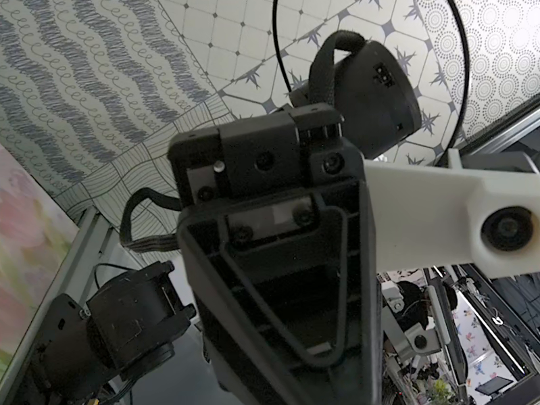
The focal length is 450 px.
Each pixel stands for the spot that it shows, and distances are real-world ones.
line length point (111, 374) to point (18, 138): 41.9 cm
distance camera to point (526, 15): 72.1 cm
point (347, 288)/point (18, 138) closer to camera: point (347, 288)
